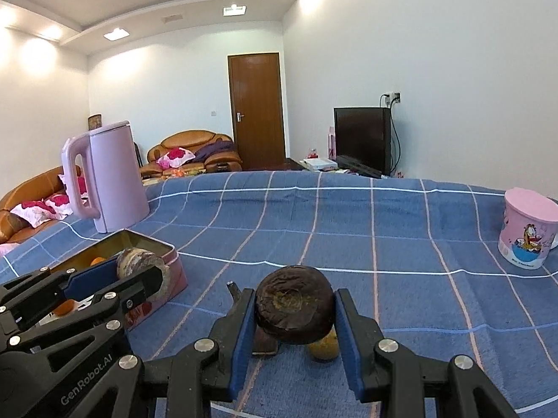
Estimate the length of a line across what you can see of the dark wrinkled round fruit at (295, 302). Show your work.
Actual size ≈ 3.5 cm
Opposite edges: (295, 266), (295, 344)
Apparent size = 344 − 266 = 78 px
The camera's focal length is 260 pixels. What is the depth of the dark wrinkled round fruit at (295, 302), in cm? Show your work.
Distance from the camera = focal length × actual size / apparent size = 260 × 3.5 / 78 = 11.7 cm
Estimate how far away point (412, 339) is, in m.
0.18
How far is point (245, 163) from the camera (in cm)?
432.4
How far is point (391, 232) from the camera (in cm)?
36.0
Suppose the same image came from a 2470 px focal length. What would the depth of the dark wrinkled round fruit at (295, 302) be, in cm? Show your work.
Distance from the camera = focal length × actual size / apparent size = 2470 × 3.5 / 78 = 110.8 cm
